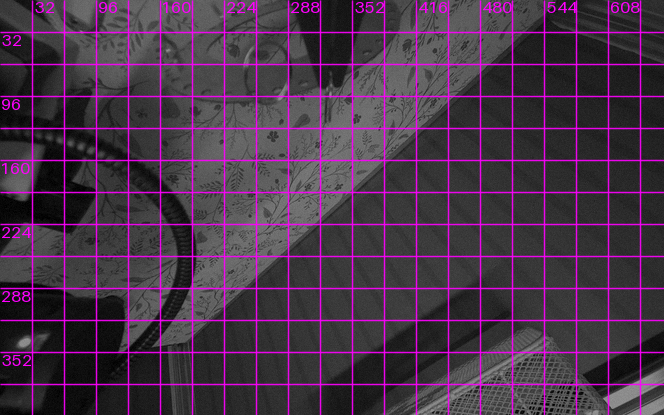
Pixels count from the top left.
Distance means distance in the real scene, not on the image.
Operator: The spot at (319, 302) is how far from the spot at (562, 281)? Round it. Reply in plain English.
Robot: About 0.43 m, straight-line.
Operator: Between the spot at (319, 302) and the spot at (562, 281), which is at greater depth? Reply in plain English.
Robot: The spot at (319, 302) is deeper.
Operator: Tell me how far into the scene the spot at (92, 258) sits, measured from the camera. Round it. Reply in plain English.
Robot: Roughly 0.34 m.
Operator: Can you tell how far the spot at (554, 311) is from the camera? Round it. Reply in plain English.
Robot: About 0.34 m from the camera.
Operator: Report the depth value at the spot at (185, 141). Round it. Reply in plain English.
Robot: It's about 0.28 m away.
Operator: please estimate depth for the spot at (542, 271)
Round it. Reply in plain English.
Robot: Roughly 0.36 m.
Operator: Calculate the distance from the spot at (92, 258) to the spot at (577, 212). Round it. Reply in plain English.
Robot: I get 0.73 m.
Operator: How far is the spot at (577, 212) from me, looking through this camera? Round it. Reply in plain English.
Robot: 0.36 m.
